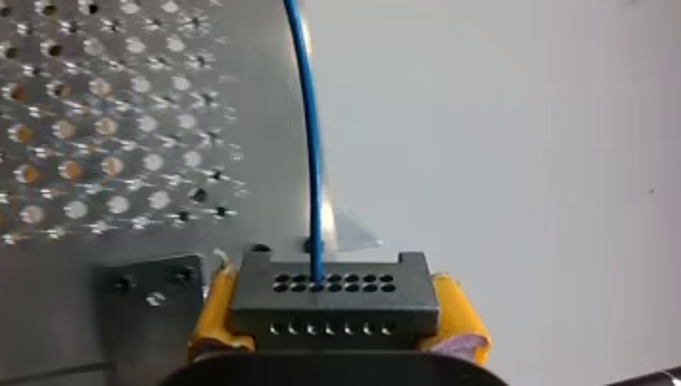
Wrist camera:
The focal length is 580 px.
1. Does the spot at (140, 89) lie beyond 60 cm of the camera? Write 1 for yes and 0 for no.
0
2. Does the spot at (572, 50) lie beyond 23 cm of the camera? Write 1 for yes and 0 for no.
1
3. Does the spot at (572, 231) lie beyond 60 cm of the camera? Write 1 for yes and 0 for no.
0
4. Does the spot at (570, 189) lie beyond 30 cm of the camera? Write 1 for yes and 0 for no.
1
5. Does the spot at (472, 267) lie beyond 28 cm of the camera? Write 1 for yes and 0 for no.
1
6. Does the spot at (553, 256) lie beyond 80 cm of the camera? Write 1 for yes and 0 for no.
0
